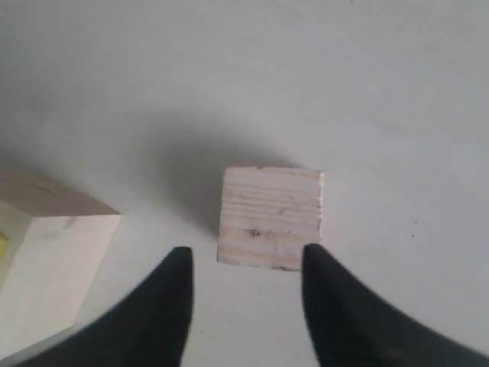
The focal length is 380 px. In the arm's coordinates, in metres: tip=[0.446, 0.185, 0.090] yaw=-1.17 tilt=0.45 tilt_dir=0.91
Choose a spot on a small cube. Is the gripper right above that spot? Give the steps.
Small cube: pixel (272, 206)
Going straight down, the gripper lands at: (273, 244)
Gap right in the image ≈ -0.001 m
Gap up in the image ≈ 0.018 m
Image right, in the arm's axes = (cos(yaw), sin(yaw)) = (cos(-1.17), sin(-1.17)) = (0.390, -0.921)
Image up, in the arm's axes = (-sin(yaw), cos(yaw)) = (0.921, 0.390)
Move = gap right × image right + gap up × image up = -0.001 × (0.390, -0.921) + 0.018 × (0.921, 0.390) = (0.016, 0.008) m
New position = tip + move = (0.446, 0.185) + (0.016, 0.008) = (0.462, 0.193) m
Length of the move = √(0.016² + 0.008²) = 0.018 m
Lined up (within 0.02 m)? 0.018 < 0.02, so yes
